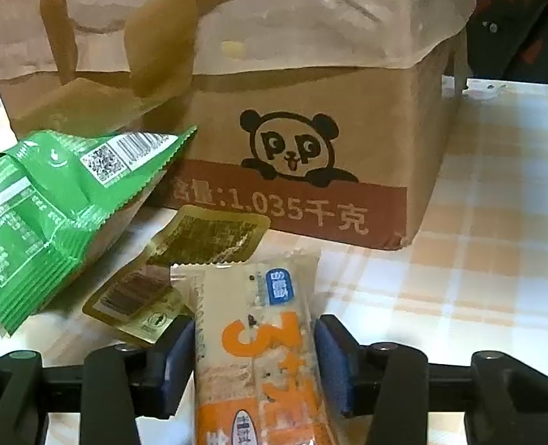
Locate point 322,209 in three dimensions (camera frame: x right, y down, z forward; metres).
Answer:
(0.022, -0.006, 0.215)

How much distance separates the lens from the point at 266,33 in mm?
173

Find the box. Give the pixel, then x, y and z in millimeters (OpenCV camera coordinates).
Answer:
(322, 169), at (20, -22, 202)

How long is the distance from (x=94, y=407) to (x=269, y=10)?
14.8cm

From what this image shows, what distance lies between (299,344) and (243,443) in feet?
0.096

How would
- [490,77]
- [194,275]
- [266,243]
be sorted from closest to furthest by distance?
[194,275] → [266,243] → [490,77]

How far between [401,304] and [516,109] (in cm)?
21.3

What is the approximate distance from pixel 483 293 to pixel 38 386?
0.165m

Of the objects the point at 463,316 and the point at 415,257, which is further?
the point at 415,257

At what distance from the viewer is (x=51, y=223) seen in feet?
0.572

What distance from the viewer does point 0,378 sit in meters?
0.076

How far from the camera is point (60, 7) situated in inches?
8.49

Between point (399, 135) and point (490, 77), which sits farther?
point (490, 77)

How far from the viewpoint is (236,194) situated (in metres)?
0.236

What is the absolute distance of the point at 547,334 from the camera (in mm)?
155

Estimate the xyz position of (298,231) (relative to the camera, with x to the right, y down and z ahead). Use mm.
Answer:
(12, 4, 230)

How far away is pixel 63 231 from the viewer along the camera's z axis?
175 millimetres

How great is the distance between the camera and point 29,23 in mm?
236
